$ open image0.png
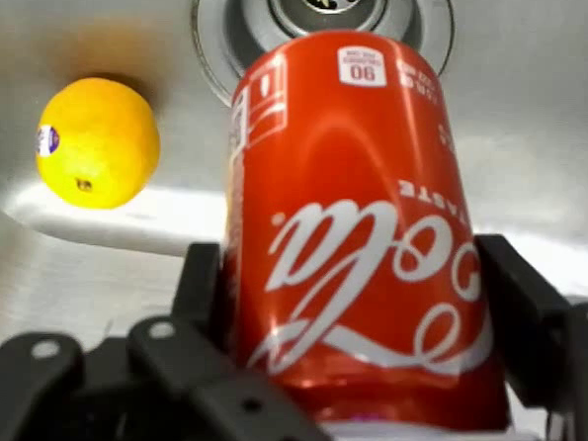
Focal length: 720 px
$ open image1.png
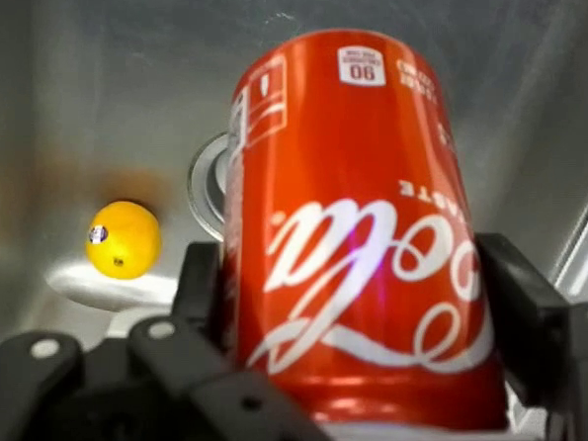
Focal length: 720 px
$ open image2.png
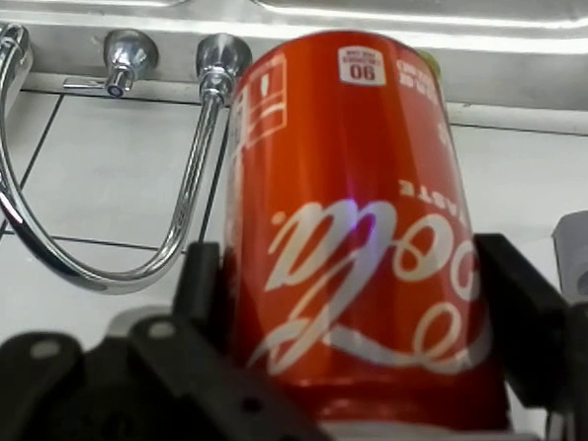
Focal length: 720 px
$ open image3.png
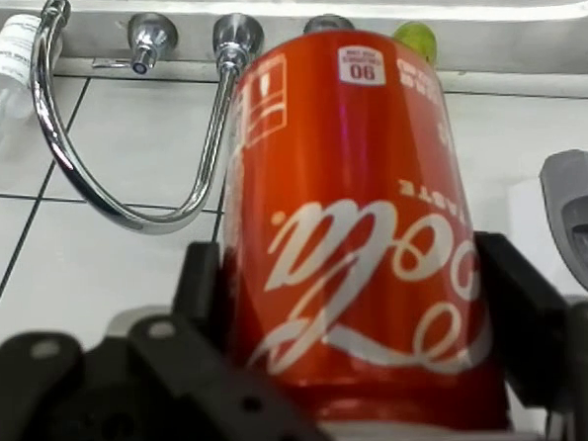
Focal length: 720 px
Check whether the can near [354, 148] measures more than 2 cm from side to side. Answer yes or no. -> yes
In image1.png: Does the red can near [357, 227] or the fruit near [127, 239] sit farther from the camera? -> Probably the fruit.
